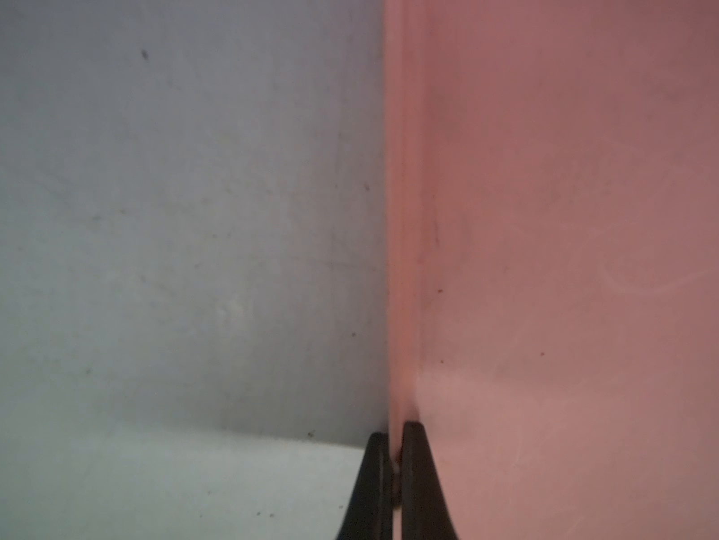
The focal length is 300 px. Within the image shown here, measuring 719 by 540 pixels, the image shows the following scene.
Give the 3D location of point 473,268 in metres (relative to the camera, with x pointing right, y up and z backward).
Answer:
(0.030, 0.000, -0.077)

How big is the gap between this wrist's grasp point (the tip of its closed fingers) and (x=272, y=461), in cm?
3.2

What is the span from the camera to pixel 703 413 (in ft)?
0.34

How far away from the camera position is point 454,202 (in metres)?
0.07

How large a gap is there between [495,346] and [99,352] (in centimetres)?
10.5

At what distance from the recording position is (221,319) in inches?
3.08

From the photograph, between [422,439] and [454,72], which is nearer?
[454,72]

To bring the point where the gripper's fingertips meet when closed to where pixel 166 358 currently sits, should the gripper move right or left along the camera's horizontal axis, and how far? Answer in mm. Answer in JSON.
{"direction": "left", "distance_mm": 55}

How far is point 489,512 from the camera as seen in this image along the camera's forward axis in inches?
4.49

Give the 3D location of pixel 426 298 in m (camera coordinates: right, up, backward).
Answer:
(0.018, -0.007, -0.080)

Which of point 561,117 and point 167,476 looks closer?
point 561,117

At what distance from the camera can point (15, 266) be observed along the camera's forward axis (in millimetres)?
70

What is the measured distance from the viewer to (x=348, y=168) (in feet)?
0.22

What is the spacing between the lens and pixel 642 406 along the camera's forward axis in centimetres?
9.9

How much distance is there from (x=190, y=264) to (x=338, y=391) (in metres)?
0.05

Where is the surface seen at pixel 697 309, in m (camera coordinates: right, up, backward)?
(0.101, -0.011, -0.085)

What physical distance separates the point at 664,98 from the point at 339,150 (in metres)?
0.07

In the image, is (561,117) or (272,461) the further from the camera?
(272,461)

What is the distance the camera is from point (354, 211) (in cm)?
7.1

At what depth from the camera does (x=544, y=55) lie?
0.06 meters

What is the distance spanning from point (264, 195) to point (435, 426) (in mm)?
82

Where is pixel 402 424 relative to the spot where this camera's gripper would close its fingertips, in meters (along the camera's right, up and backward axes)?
(0.009, 0.005, 0.001)

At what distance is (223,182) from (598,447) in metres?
0.14

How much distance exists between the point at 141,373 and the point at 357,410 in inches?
2.34

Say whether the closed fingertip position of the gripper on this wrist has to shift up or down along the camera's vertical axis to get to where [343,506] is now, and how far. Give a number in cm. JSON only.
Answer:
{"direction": "down", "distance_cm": 2.8}
